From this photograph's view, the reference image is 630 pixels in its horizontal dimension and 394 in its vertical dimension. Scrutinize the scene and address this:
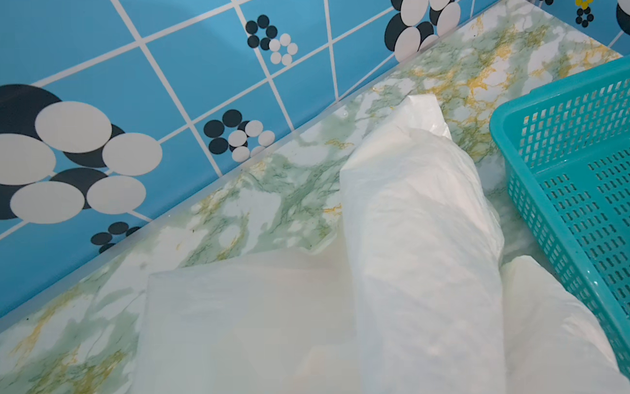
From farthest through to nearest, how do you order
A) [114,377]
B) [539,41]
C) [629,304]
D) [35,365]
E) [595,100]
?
[539,41] > [35,365] > [114,377] > [595,100] > [629,304]

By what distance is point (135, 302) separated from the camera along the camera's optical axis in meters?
0.425

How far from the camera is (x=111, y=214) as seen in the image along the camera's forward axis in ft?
1.557

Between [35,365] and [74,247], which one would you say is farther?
[74,247]

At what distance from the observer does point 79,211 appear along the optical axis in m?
0.454

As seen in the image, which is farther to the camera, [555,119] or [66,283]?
[66,283]

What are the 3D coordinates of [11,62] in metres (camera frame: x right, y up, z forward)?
(-0.242, 0.102, 0.343)

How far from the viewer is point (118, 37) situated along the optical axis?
1.183ft

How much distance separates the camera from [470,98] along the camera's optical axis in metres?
0.440

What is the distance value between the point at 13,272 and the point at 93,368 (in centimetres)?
15.3

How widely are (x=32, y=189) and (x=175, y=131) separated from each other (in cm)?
14.1

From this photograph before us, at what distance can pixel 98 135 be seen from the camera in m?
0.409

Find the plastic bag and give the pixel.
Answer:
(427, 293)

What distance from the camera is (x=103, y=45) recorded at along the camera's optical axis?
14.21 inches

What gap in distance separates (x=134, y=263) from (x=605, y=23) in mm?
772

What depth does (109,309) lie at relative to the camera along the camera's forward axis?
1.410ft

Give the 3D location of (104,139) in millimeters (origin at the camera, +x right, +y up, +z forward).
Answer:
(-214, 56, 414)

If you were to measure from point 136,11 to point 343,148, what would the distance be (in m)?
0.244
